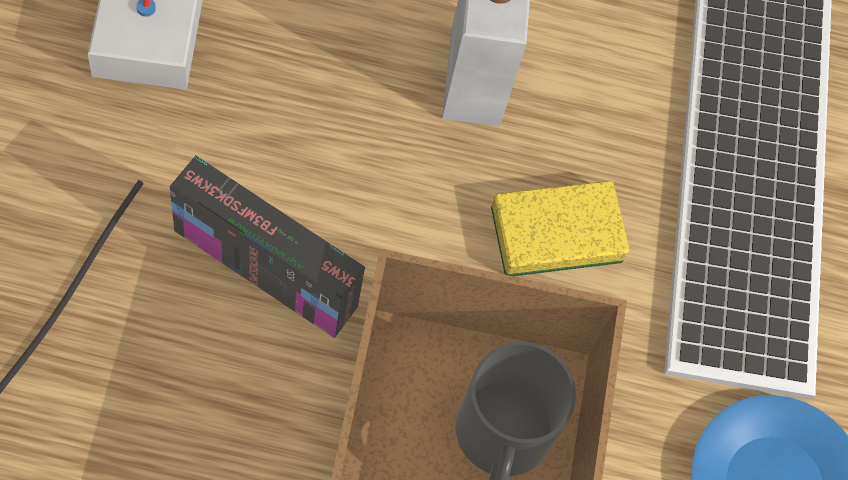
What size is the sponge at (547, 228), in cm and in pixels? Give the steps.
Physical span ≈ 11.2 cm
Edges: (497, 235), (622, 220)
Span in the image = sqrt((622 - 497)^2 + (235 - 220)^2) = 126 px
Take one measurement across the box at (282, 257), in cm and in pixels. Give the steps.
Physical span ≈ 18.4 cm
Edges: (172, 184), (357, 307)
Span in the image = sqrt((357 - 172)^2 + (307 - 184)^2) = 222 px
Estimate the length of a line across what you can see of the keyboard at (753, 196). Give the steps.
Physical span ≈ 13.2 cm
Edges: (679, 193), (822, 199)
Span in the image = sqrt((822 - 679)^2 + (199 - 193)^2) = 143 px
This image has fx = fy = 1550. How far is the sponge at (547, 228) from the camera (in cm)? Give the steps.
Depth = focal length * physical span / span in the image = 1550 * 11.2 / 126 = 137.8 cm
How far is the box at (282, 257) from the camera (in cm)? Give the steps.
Depth = focal length * physical span / span in the image = 1550 * 18.4 / 222 = 128.5 cm
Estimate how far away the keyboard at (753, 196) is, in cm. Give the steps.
Depth = focal length * physical span / span in the image = 1550 * 13.2 / 143 = 143.1 cm
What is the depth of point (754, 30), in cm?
147.0
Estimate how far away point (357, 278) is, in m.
1.251
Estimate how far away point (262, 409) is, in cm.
129.1
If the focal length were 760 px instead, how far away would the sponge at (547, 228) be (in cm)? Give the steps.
Depth = focal length * physical span / span in the image = 760 * 11.2 / 126 = 67.6 cm
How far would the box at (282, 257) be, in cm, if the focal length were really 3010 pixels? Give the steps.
Depth = focal length * physical span / span in the image = 3010 * 18.4 / 222 = 249.5 cm
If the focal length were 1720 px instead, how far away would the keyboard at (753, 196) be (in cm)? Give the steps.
Depth = focal length * physical span / span in the image = 1720 * 13.2 / 143 = 158.8 cm
